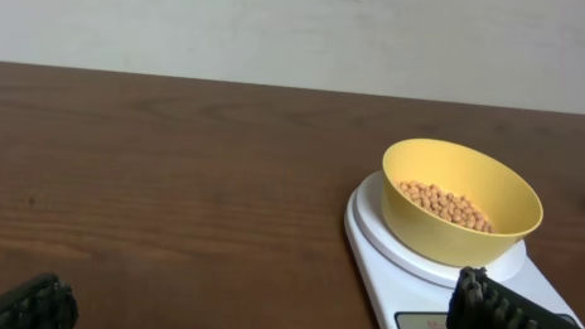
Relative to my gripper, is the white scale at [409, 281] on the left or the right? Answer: right
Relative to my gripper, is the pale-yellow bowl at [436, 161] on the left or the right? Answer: right
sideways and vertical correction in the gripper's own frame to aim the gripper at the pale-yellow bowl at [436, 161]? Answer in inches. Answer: 6.0 to the right, then 3.7 down
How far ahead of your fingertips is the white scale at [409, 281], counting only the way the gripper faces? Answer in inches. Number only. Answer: 6.1
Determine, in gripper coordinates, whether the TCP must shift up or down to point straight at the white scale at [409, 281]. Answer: down
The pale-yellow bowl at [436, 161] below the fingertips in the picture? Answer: no
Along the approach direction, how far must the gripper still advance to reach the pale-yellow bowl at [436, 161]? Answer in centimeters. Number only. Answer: 25.5
